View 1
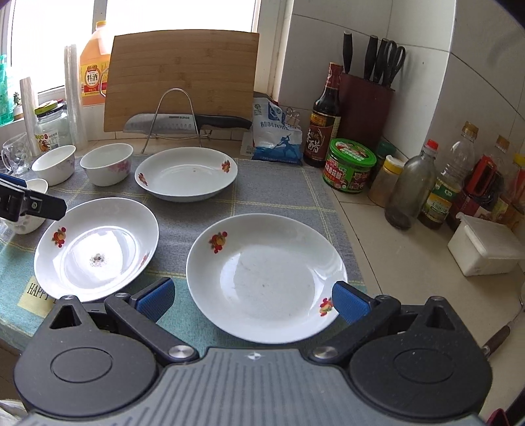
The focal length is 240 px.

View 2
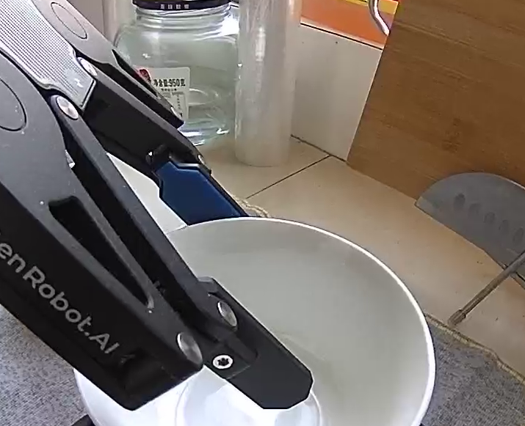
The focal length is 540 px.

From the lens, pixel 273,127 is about 43.8 cm away.
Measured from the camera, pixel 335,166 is 46.1 cm away.
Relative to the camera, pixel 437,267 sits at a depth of 35.8 cm.
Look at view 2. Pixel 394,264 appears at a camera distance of 35.8 cm.
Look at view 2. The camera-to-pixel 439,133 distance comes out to 31.0 cm.
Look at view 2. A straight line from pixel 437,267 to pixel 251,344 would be 26.3 cm long.
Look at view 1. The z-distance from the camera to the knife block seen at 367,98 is 44.2 cm.
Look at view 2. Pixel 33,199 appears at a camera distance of 8.5 cm.
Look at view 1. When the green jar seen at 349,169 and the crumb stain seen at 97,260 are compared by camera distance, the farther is the green jar.
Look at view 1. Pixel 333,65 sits 41.0 cm from the camera.
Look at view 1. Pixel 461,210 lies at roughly 39.1 cm from the camera.
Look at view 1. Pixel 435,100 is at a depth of 31.3 cm.
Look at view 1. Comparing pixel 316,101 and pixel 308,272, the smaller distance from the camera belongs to pixel 308,272.
